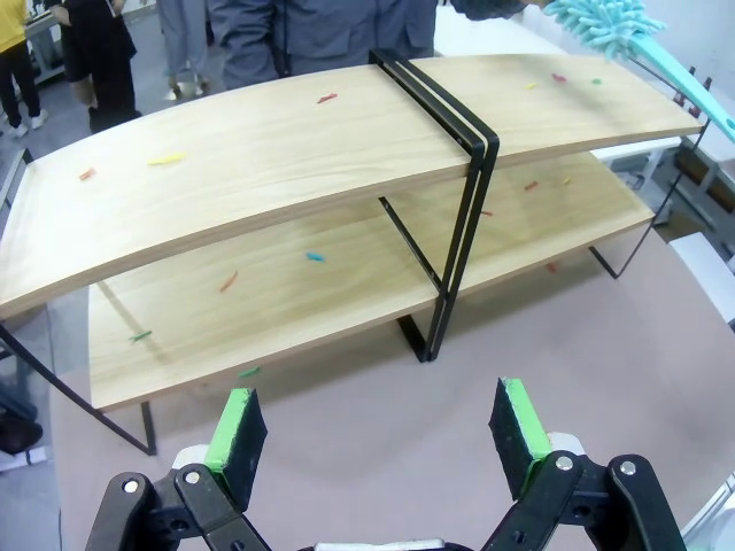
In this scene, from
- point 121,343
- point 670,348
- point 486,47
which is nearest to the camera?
point 121,343

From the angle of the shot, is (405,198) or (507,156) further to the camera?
(405,198)

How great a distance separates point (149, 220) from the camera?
10.52 inches

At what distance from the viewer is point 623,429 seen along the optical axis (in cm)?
50.9

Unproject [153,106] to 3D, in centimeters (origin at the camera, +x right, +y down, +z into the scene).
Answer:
(-139.2, -114.0, 229.4)

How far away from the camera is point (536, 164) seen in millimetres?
602

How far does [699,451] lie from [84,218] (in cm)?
84.4

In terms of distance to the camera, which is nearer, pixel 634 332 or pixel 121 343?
pixel 121 343

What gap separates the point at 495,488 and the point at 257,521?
0.302 metres

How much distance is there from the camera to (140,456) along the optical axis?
477 mm

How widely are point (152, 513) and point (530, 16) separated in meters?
2.070

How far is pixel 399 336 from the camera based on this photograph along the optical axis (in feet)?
1.978

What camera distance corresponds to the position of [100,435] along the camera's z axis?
0.485 metres

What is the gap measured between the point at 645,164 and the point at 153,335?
189.6cm

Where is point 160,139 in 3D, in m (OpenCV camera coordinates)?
(-0.187, -0.128, 0.330)

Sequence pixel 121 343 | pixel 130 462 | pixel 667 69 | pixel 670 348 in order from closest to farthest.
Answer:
pixel 667 69 < pixel 121 343 < pixel 130 462 < pixel 670 348

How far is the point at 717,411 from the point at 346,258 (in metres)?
0.677

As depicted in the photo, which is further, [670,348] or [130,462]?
[670,348]

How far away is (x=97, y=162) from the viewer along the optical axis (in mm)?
313

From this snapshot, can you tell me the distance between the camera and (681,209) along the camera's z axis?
194.2cm

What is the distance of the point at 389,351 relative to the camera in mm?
589

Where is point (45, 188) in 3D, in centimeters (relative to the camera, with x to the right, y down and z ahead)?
(-29.6, -8.5, 29.5)

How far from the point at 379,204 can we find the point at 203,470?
1.569ft
